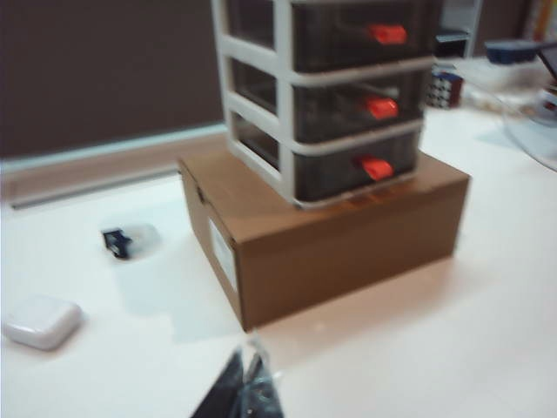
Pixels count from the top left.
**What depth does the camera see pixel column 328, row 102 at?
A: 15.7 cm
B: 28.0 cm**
B

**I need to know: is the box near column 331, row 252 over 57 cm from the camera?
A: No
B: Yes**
A

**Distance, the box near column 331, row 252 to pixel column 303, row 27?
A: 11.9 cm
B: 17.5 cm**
B

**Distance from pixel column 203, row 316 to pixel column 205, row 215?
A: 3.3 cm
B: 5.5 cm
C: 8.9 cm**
C

